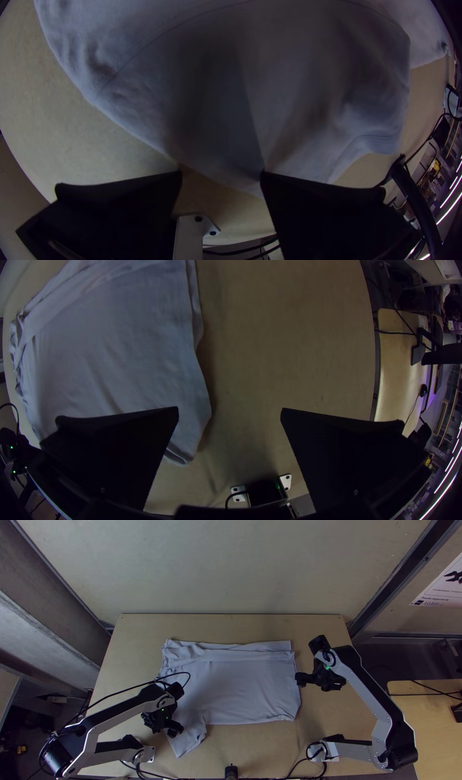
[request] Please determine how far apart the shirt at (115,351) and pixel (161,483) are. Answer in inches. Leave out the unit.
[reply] 9.6
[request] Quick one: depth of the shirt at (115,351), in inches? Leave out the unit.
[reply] 7.3
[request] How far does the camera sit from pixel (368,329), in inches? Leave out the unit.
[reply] 8.5
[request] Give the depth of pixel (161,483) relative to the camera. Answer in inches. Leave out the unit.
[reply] 9.2
